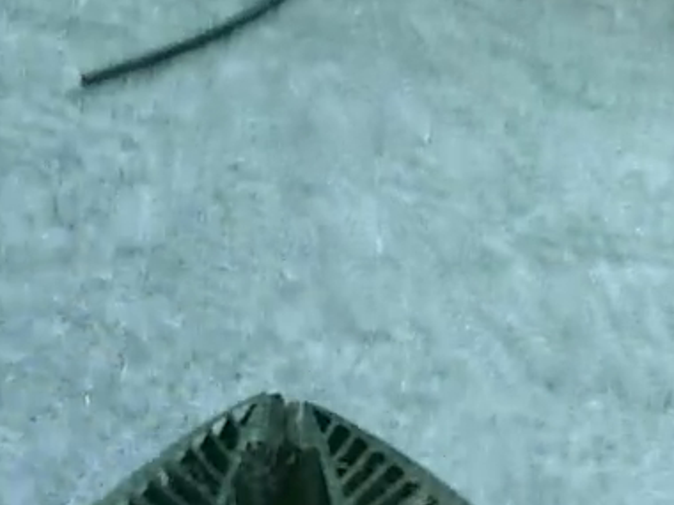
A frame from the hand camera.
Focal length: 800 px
In this image, the depth of point (x=6, y=9) is roughly 21.9 cm.
From the lens, point (x=284, y=463) is about 11.8 cm away.
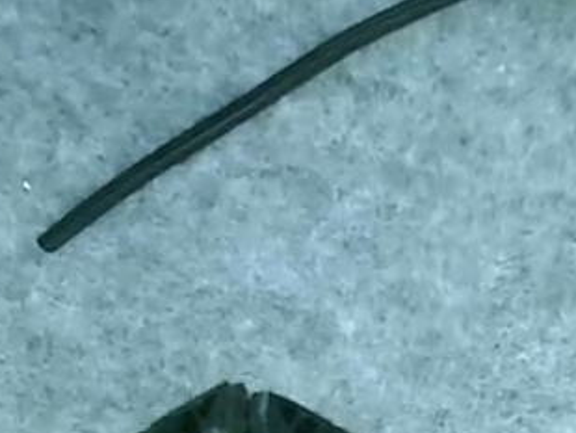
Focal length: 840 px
In this image, the depth of point (x=418, y=77) is roughly 15.5 cm.
From the lens, point (x=292, y=97) is about 15.6 cm away.
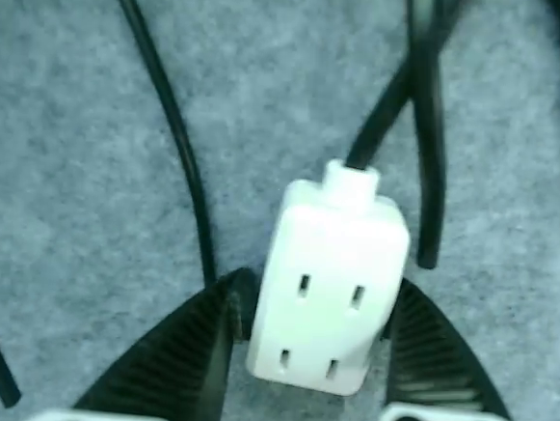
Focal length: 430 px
In this image, the depth of point (x=73, y=275) is roughly 15.2 cm.
From the lens, point (x=507, y=383) is about 15.5 cm away.
